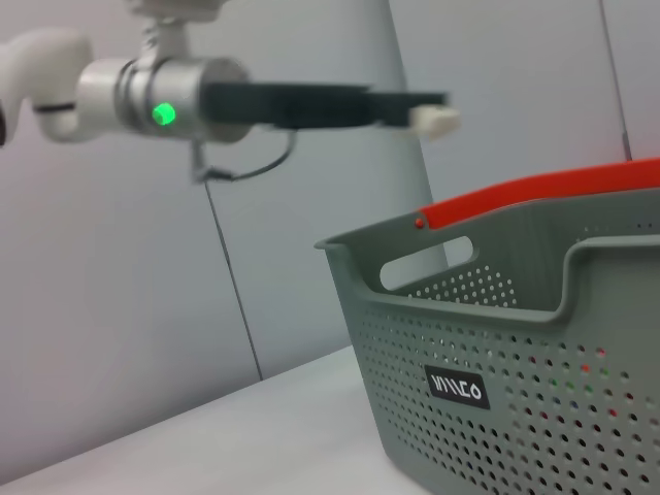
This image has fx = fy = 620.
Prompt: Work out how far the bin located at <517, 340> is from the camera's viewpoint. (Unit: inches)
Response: 13.1 inches

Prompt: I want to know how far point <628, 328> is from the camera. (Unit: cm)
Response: 27.6 centimetres

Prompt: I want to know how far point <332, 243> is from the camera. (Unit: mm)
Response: 496 millimetres

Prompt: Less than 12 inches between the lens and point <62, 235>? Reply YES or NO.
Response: NO

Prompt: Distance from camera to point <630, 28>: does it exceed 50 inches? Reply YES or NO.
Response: NO

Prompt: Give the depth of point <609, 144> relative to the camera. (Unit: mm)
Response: 634 millimetres

